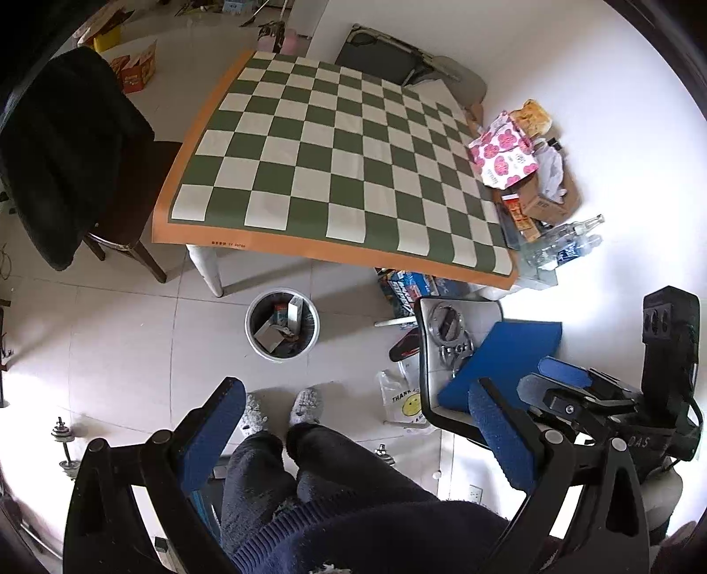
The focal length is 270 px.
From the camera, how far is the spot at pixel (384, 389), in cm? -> 120.8 centimeters
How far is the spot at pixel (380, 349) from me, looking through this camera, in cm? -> 130.1 centimeters
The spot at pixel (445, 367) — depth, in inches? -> 34.6 inches
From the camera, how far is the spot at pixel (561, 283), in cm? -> 79.3 centimeters
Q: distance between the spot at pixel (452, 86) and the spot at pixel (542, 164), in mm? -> 942 millimeters
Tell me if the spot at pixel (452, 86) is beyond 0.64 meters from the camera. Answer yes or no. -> Yes
